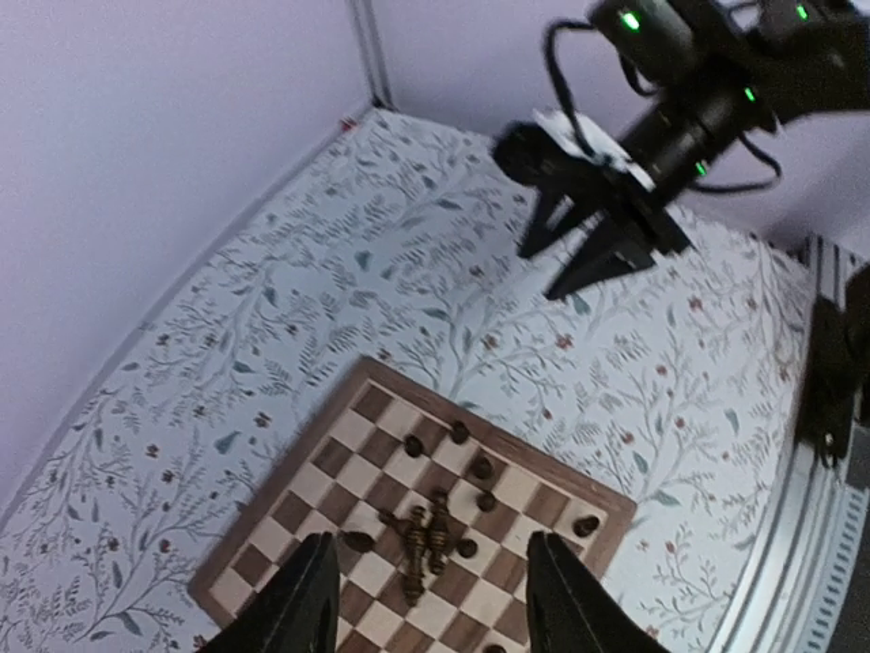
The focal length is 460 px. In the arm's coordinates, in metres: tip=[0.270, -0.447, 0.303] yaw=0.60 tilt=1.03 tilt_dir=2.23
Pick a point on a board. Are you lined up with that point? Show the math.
Board: at (348, 470)
Going straight down, the gripper lands at: (467, 580)
Gap right in the image ~ -0.100 m
Gap up in the image ~ 0.093 m
Image right, in the arm's axes = (cos(yaw), sin(yaw)) = (cos(0.60), sin(0.60)) = (0.825, 0.565)
Image up, in the arm's axes = (-sin(yaw), cos(yaw)) = (-0.565, 0.825)
Move = gap right * image right + gap up * image up = -0.100 * (0.825, 0.565) + 0.093 * (-0.565, 0.825) = (-0.135, 0.020) m
Goal = tip + move = (0.270, -0.447) + (-0.135, 0.020) = (0.135, -0.427) m
Length of the move = sqrt((-0.135)**2 + 0.020**2) = 0.136 m
Lined up (within 0.02 m)? 0.136 >= 0.02, so no
